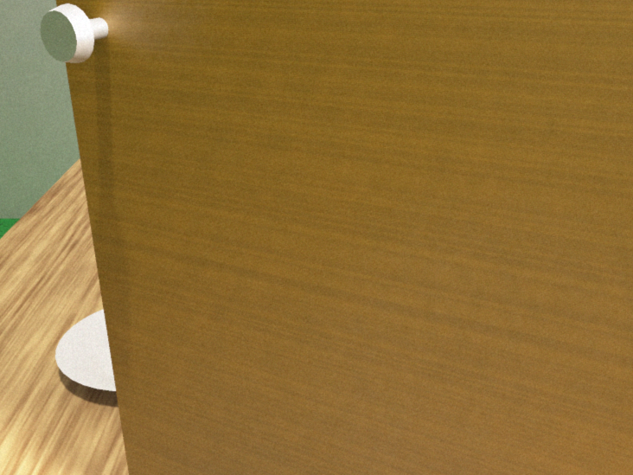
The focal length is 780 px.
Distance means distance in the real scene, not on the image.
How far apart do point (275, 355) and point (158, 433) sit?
123 millimetres

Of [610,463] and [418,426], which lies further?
[418,426]

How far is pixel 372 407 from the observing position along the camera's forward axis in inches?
15.33

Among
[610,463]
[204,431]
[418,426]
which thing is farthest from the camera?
[204,431]

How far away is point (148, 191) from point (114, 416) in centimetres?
29.0

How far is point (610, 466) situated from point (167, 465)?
0.900 feet

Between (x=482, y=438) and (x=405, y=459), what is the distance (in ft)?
0.15

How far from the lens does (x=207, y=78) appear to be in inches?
14.47

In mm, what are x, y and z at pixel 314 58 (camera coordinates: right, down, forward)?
(-1, -77, 335)

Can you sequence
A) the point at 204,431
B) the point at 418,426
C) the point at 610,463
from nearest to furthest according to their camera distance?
the point at 610,463
the point at 418,426
the point at 204,431

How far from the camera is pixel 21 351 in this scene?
2.413ft

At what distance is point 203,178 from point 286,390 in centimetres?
12.0

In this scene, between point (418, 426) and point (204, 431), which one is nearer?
point (418, 426)

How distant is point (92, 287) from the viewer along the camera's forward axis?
33.72 inches

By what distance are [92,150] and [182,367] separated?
13.3 cm

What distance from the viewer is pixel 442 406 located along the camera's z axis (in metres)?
0.37

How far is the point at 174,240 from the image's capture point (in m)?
0.42

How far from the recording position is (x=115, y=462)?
1.916 feet

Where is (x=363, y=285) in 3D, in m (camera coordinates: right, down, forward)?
(0.022, 0.022, 0.365)

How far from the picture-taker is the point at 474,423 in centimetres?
36.2

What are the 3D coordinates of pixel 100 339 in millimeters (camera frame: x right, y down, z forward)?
(-204, 96, 736)

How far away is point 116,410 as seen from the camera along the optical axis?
64.5 centimetres
